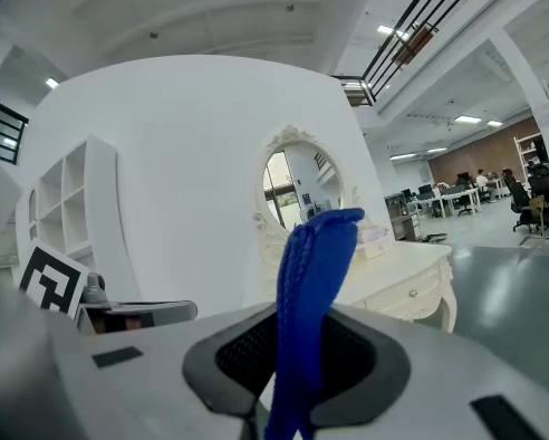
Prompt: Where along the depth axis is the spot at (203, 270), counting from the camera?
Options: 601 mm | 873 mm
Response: 873 mm

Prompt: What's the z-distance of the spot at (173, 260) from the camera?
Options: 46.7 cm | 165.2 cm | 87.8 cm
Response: 87.8 cm

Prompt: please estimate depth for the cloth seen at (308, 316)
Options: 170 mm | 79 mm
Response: 79 mm

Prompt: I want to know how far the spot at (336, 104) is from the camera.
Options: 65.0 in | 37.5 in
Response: 37.5 in

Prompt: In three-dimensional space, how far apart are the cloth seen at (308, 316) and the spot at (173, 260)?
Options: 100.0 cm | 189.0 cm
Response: 100.0 cm

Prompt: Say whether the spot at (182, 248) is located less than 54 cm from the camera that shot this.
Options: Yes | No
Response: No

